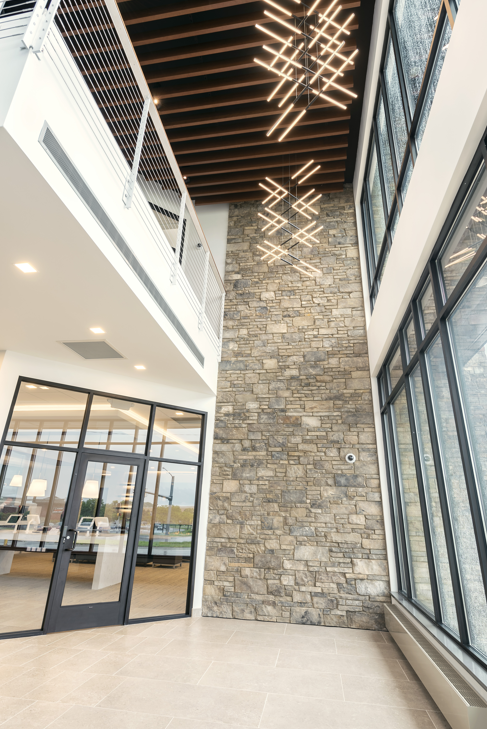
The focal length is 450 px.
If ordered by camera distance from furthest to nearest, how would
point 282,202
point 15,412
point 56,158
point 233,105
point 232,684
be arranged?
point 282,202
point 233,105
point 15,412
point 232,684
point 56,158

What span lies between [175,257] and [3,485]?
3.58m

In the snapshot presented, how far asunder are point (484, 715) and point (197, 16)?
26.8 ft

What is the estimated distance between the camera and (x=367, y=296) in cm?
804

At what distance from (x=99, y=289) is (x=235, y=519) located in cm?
469

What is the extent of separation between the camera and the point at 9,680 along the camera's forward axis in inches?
163

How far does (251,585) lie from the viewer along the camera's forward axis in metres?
7.21

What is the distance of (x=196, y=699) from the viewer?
13.1ft

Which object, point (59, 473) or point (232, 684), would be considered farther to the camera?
point (59, 473)

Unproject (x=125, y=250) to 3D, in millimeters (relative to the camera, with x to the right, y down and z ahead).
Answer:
(-1111, -1084, 4176)

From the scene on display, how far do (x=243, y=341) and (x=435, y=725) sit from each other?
19.8 feet

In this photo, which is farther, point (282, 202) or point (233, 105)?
point (282, 202)

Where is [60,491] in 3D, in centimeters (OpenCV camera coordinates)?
(-247, 169, 620)

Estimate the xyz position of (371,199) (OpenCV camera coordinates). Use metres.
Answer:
(2.18, -2.84, 7.54)

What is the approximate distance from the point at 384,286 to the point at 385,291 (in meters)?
0.16

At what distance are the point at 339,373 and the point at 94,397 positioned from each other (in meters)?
4.12

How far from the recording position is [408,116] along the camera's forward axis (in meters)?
4.60

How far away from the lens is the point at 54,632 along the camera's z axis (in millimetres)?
5813

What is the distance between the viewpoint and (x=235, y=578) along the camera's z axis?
287 inches

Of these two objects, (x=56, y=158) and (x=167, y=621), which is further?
(x=167, y=621)

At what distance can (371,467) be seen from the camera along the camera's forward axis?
24.3 ft

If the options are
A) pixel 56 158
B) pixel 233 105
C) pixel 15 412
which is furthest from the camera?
pixel 233 105

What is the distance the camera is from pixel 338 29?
212 inches
